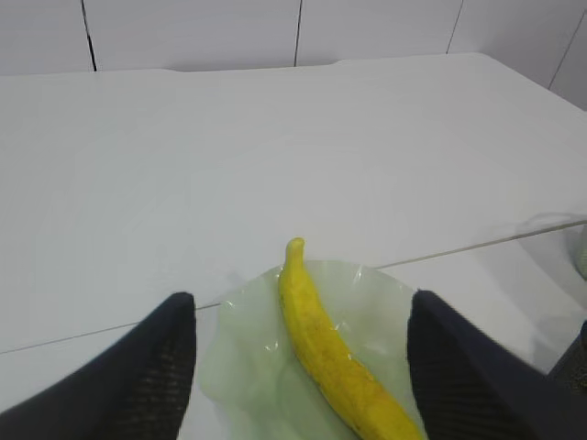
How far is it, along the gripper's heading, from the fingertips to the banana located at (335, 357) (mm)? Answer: Approx. 211 mm.
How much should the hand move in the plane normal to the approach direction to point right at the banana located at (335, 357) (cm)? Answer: 3.1 cm to the right, 18.7 cm down.
